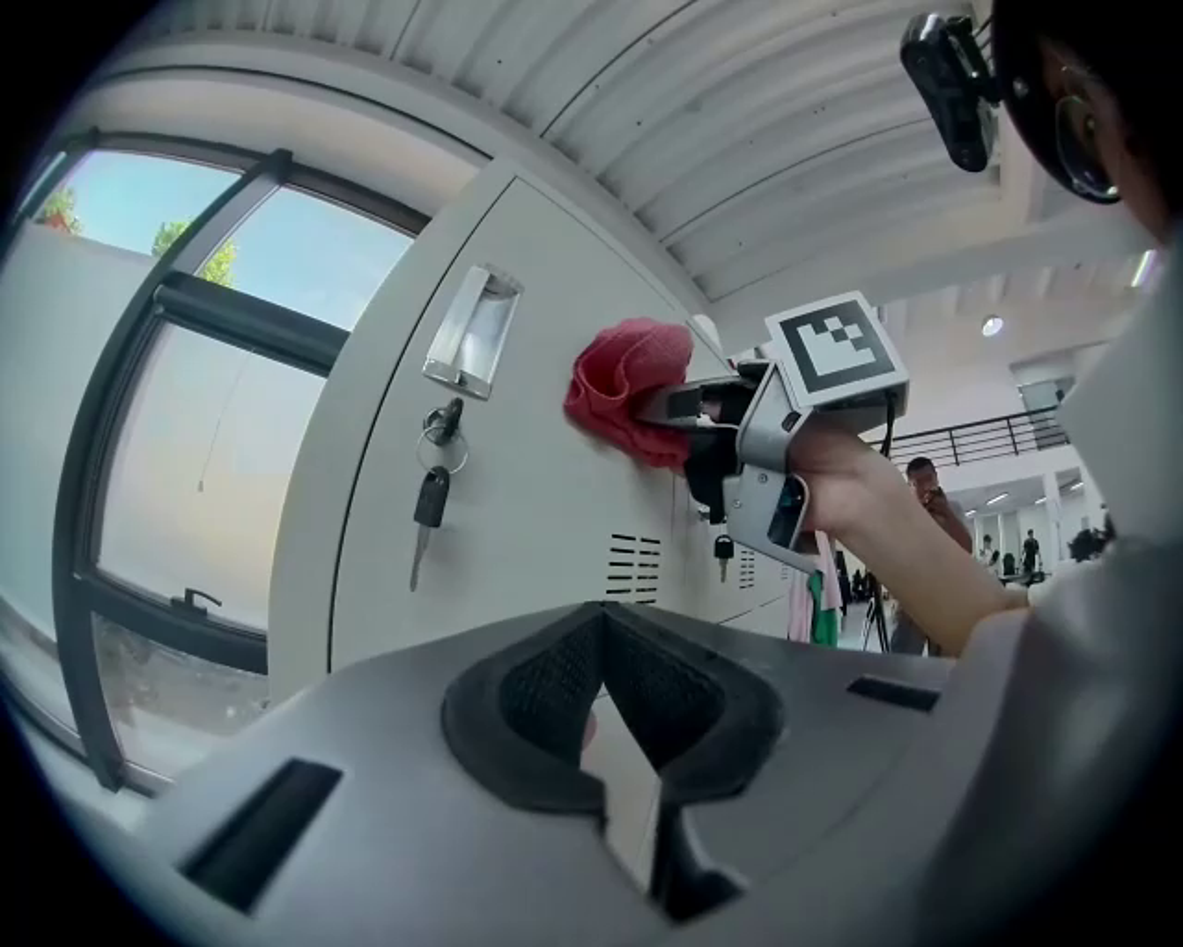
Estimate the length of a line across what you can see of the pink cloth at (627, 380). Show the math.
Physical span ≈ 10.8 cm
Endpoints: (625, 452), (630, 319)
Span in pixels = √((630 - 625)² + (452 - 319)²) = 133 px
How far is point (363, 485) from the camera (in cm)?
11.5
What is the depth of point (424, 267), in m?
0.143
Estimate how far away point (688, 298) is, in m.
1.303
